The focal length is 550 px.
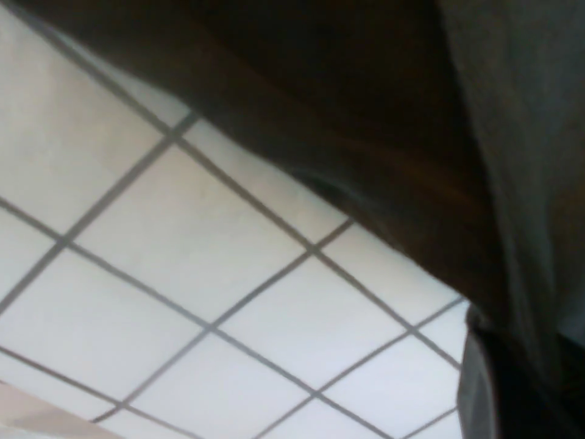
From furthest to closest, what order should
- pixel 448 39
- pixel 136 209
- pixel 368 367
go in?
pixel 368 367, pixel 136 209, pixel 448 39

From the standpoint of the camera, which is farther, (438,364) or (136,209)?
(438,364)

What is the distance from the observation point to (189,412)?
19.3 cm

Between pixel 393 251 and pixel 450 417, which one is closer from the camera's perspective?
pixel 393 251

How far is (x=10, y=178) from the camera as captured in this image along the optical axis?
0.132 m

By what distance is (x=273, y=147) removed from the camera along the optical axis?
12.9 centimetres

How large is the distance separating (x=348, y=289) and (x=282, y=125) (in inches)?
2.35

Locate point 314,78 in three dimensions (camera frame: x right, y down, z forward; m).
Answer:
(0.005, -0.032, 0.125)

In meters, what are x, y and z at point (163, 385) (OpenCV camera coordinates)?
(-0.042, 0.055, 0.183)

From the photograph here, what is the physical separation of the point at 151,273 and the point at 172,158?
0.038 metres

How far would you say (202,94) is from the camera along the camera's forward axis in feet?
0.404

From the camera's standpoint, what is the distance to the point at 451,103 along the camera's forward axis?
126mm

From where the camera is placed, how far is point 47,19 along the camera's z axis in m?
0.113

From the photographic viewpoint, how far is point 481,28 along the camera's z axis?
118mm

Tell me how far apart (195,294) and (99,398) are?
57 millimetres

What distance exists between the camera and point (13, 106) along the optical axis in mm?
122

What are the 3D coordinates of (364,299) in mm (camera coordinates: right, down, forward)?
(22, 25, 168)

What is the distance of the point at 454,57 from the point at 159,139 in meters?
0.068

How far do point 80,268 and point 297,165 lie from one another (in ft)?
0.218

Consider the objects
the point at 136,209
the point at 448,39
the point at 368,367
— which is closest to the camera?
the point at 448,39

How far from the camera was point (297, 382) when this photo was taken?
0.190 m

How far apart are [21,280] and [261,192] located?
0.070 m

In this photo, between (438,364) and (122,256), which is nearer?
(122,256)
